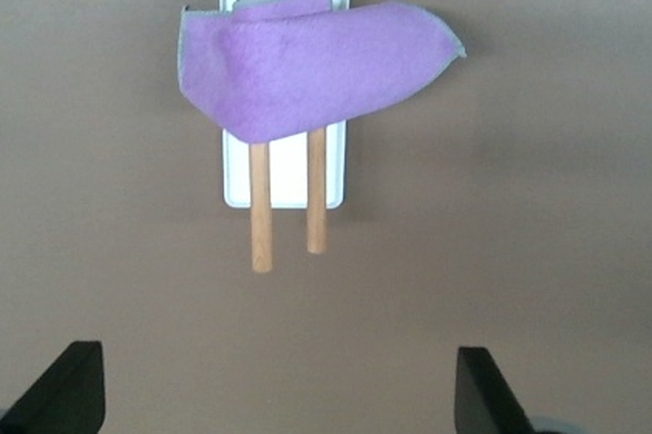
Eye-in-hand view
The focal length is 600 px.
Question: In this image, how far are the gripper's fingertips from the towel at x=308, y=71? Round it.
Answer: 24 centimeters.

